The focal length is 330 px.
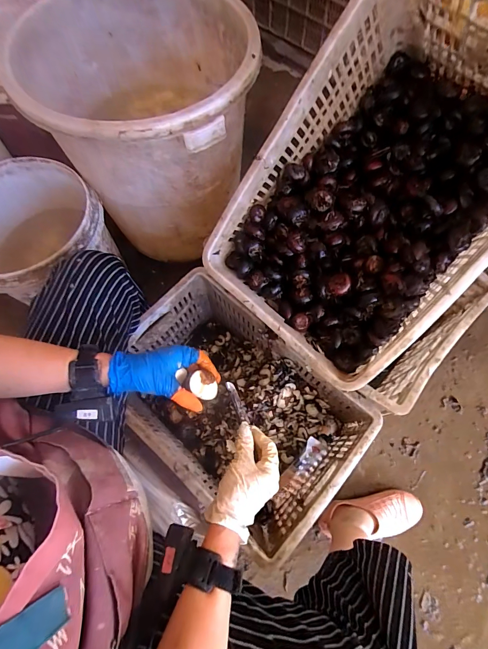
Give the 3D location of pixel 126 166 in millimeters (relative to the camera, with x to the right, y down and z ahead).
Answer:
(-220, -297, 622)

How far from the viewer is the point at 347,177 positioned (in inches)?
23.75

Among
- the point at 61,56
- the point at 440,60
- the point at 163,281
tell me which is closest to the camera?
the point at 440,60

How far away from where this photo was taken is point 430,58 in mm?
542

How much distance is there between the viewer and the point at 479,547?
0.73 m

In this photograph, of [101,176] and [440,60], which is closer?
[440,60]

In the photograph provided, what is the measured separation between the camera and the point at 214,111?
55.3 centimetres

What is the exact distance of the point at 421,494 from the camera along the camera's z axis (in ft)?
2.56

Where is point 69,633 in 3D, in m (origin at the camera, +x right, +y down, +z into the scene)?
(-0.135, 0.240, 0.258)

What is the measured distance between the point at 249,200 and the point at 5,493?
503 millimetres

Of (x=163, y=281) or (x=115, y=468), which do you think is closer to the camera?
(x=115, y=468)

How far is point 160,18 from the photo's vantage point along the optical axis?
31.21 inches

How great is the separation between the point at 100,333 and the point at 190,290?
0.23 meters

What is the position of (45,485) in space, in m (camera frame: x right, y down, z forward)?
(-0.186, 0.152, 0.313)

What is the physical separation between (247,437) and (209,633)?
202mm

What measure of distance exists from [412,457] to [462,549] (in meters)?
0.21

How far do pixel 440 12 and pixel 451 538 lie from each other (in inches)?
39.19

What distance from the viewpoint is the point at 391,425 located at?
32.67 inches

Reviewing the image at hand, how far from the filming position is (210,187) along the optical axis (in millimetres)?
744

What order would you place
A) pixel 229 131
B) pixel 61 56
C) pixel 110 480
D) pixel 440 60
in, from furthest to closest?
pixel 61 56
pixel 229 131
pixel 440 60
pixel 110 480

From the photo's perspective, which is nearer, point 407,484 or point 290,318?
point 290,318

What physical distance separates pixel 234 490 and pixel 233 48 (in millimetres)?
887

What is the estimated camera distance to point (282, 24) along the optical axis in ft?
4.53
